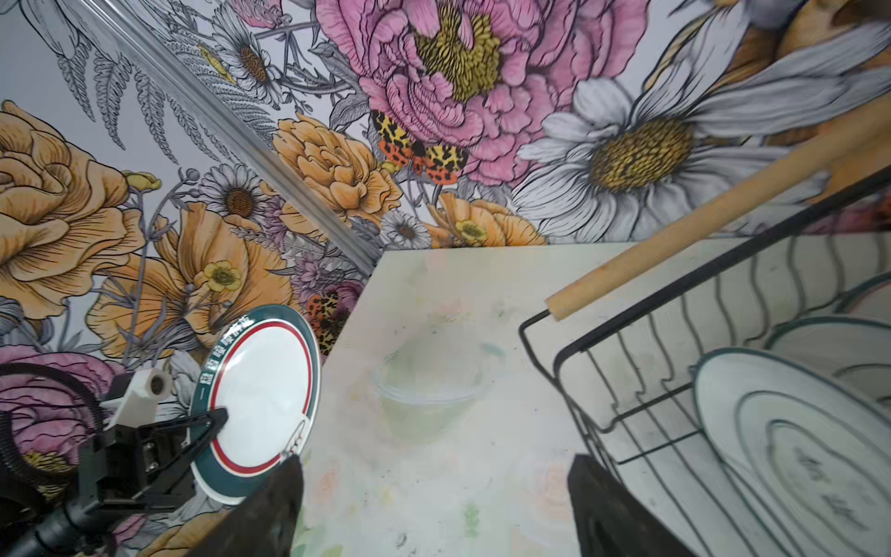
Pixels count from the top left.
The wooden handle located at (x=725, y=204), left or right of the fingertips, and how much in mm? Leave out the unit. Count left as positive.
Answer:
-191
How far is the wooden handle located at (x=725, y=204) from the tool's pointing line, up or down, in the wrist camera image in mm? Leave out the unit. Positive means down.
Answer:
-46
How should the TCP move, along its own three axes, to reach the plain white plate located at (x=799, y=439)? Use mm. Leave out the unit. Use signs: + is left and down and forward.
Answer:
(-244, +86, +81)
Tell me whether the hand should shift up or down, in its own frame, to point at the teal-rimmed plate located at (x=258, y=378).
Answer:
down
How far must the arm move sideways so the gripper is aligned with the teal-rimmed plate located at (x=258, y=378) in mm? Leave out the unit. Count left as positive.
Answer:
+194
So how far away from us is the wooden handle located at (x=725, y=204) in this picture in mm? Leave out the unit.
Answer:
203
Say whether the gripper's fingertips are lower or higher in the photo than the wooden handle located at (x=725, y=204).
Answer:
lower
